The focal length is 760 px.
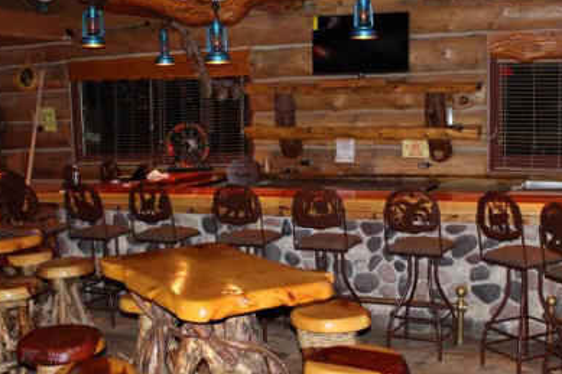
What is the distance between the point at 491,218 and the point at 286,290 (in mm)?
2152

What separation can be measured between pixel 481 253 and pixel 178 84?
16.4ft

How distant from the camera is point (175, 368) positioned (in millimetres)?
3397

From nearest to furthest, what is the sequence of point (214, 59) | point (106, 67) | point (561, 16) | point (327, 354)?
point (327, 354)
point (214, 59)
point (561, 16)
point (106, 67)

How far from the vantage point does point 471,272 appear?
5545mm

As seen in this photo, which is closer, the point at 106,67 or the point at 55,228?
the point at 55,228

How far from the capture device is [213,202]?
19.1ft

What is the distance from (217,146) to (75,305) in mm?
4393

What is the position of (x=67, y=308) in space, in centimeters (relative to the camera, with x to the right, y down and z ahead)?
(-131, 75, 468)

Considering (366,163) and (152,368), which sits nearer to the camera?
(152,368)

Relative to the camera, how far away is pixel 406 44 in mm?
7449

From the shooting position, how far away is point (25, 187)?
20.0ft

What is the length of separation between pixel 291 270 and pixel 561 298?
2684 mm

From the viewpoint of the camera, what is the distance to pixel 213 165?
8.87 metres

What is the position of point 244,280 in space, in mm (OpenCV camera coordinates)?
(-150, 392, 3164)

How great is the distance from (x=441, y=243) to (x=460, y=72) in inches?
112

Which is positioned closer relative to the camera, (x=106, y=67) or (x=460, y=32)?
(x=460, y=32)

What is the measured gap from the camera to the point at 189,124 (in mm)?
8959

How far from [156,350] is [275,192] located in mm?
2711

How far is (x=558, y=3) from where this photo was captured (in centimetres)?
688

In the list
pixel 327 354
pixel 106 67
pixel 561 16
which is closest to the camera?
pixel 327 354

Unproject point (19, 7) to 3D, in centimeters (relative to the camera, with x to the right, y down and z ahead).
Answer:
(-339, -232, 1008)

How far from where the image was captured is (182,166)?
331 inches
